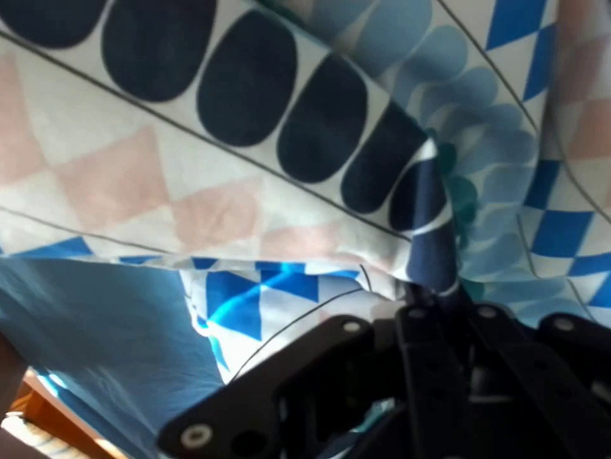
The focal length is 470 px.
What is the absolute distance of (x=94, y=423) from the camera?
79.9 cm

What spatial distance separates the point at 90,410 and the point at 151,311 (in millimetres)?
352

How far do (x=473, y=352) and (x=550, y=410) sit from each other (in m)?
0.04

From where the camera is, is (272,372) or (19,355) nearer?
(272,372)

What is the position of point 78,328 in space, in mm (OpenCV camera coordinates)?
(-259, 114, 560)

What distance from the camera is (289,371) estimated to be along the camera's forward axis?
10.3 centimetres

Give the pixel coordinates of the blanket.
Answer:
[125, 153]

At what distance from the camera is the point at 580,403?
8.1cm

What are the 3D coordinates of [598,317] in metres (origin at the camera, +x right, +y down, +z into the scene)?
(0.124, 0.037, 0.188)

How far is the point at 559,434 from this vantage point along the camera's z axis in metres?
0.07

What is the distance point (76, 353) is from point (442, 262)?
599 millimetres

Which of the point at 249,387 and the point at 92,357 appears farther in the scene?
the point at 92,357

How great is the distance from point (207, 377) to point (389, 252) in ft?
1.84

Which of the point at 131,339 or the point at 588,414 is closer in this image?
the point at 588,414

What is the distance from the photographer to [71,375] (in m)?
0.66

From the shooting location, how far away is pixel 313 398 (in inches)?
4.16

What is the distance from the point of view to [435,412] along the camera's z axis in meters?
0.08

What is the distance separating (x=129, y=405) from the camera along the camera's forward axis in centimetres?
73.4
